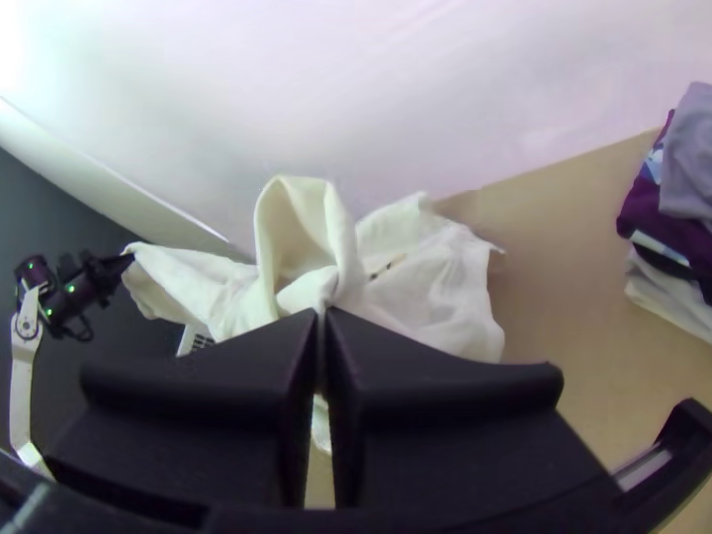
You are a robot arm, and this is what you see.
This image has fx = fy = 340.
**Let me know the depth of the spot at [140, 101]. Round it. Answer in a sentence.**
The distance between the lens and the spot at [140, 101] is 59 cm.

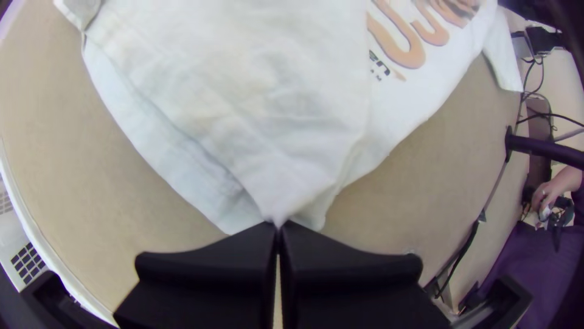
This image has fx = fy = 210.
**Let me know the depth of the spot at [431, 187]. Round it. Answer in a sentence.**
The distance between the lens and the spot at [431, 187] is 16 cm.

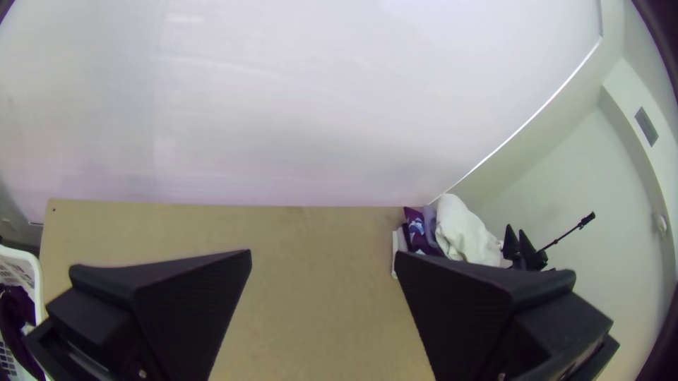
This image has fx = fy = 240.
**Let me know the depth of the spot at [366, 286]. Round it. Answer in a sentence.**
The distance between the lens and the spot at [366, 286] is 55 cm.

